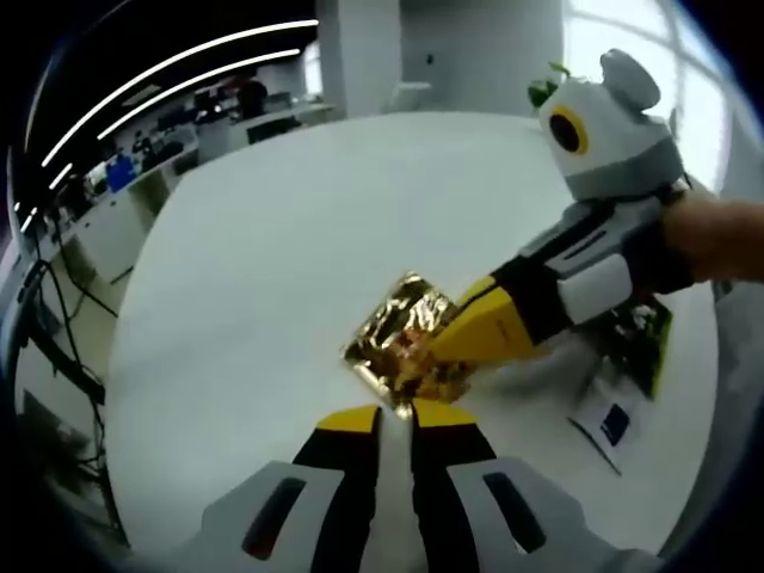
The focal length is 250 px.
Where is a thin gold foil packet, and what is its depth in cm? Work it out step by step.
Position in the image: (386, 352)
Opposite edges: (375, 392), (456, 311)
Apparent size = sqrt((456 - 375)^2 + (392 - 311)^2) = 115 px
True size: about 6.0 cm
Depth = focal length * true size / apparent size = 250 * 6.0 / 115 = 13.0 cm
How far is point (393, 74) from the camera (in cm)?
213.1
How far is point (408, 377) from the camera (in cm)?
12.2
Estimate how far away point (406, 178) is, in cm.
33.2
